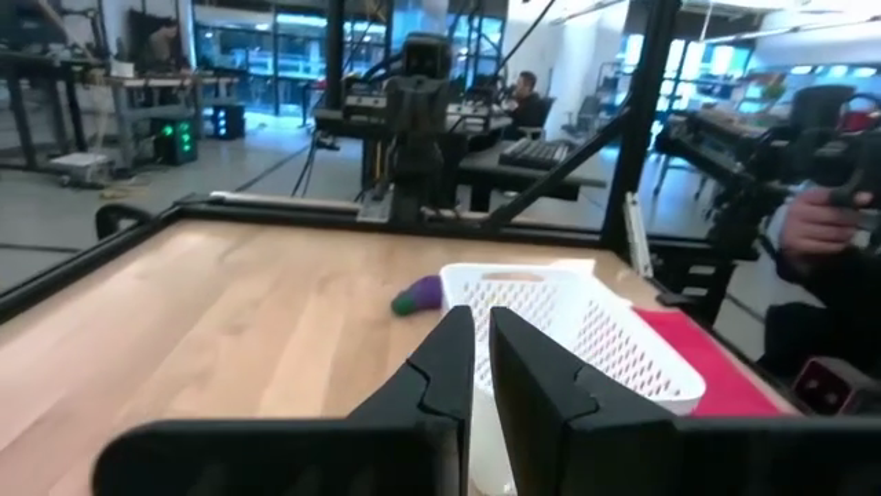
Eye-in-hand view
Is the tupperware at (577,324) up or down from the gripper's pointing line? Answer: down
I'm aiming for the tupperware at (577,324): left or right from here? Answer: right
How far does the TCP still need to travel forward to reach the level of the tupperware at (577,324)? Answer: around 29.1 cm
